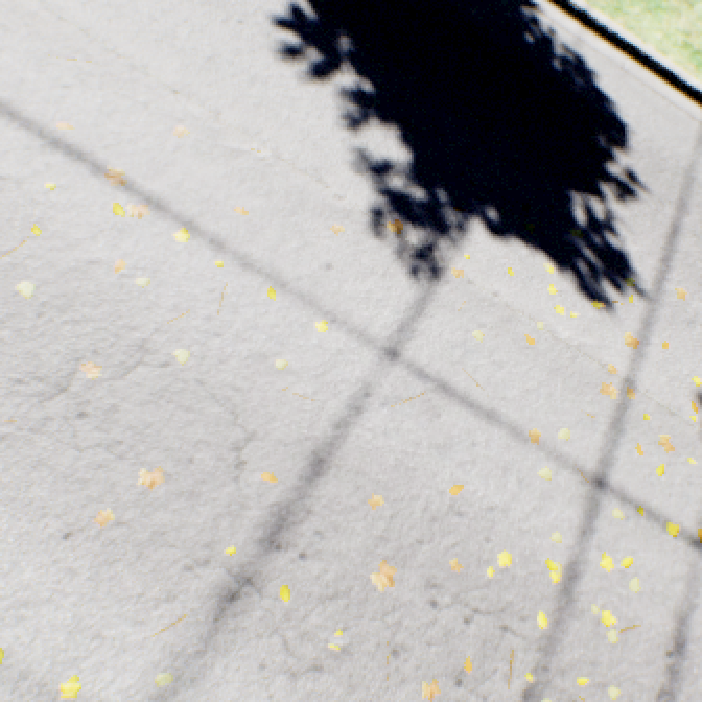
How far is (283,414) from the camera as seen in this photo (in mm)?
4288

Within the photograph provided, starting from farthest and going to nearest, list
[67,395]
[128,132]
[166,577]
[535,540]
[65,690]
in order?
[128,132] → [535,540] → [67,395] → [166,577] → [65,690]

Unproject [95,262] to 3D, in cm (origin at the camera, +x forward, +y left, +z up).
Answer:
(444, 160, 56)

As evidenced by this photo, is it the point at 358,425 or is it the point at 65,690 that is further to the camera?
the point at 358,425

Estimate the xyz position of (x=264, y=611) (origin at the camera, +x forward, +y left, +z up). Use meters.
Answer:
(3.71, 0.46, -1.44)

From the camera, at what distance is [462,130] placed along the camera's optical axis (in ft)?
20.0

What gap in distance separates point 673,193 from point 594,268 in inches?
67.4

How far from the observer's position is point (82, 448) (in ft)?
12.7

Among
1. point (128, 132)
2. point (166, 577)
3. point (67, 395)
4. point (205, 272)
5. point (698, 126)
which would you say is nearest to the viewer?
point (166, 577)

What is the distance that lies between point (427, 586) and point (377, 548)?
0.38 metres

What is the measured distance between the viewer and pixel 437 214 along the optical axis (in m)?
5.51

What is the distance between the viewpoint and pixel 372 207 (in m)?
5.33

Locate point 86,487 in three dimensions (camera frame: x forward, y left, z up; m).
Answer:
(3.78, 1.42, -0.75)

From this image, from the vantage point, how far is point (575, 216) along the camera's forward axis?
19.7 ft

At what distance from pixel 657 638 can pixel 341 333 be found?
2.97 m

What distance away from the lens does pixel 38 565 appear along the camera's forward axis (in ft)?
11.6

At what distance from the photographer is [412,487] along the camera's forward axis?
4.29 m

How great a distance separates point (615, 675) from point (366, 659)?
166 centimetres

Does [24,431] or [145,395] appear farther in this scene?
[145,395]

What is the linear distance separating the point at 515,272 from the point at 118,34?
11.8 feet

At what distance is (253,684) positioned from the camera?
139 inches

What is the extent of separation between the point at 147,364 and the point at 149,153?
5.50 ft
